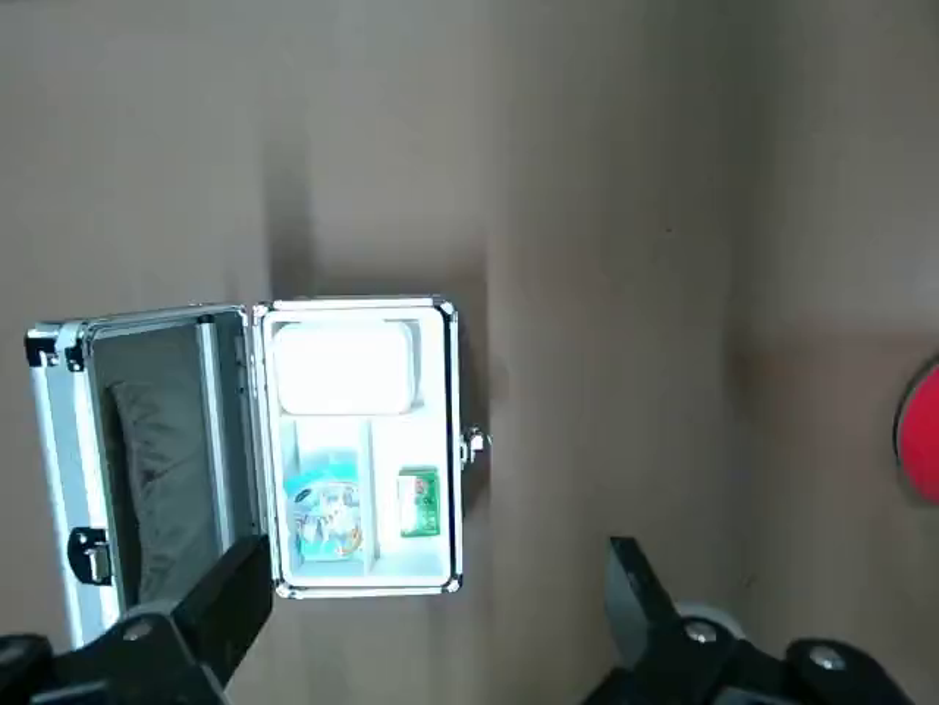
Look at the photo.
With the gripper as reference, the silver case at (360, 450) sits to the left.
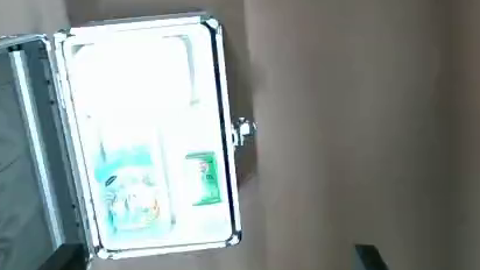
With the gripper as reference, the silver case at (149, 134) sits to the left.
